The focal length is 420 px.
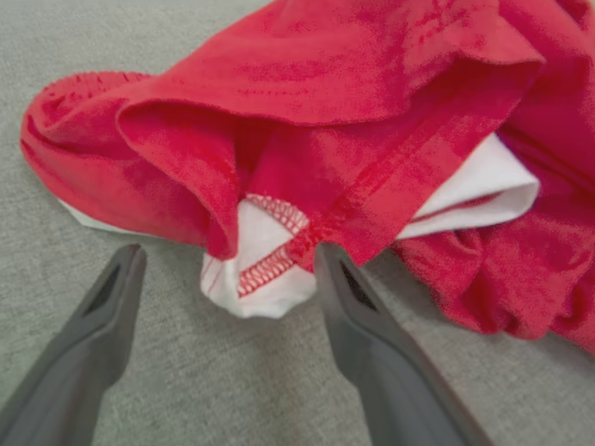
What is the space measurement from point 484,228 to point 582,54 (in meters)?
0.05

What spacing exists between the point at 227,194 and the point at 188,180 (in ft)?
0.03

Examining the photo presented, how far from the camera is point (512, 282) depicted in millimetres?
133

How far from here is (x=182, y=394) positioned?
0.10 m

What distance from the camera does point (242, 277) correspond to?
0.10 m

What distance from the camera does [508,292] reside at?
5.21 inches

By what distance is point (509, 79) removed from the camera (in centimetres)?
11.5

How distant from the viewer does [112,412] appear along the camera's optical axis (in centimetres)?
9.6

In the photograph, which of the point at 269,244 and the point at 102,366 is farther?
the point at 269,244

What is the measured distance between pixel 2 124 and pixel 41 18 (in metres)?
0.10

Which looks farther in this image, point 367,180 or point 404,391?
point 367,180

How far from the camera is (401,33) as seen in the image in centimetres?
11.0

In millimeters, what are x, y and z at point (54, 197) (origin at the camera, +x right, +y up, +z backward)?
(-78, 8, -126)

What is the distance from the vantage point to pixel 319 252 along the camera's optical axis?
3.99 inches

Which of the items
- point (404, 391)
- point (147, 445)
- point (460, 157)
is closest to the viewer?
point (404, 391)

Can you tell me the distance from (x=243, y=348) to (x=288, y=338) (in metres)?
0.01

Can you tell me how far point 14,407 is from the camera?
0.06 metres

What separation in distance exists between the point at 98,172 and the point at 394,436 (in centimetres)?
9.5

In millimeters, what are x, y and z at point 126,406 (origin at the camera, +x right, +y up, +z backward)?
(-40, -44, -98)

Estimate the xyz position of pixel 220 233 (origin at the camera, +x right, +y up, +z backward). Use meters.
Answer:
(-0.019, -0.003, -0.103)

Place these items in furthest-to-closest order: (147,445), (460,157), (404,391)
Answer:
(460,157)
(147,445)
(404,391)

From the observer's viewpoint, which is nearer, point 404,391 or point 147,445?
point 404,391

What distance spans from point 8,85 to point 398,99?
0.507 feet
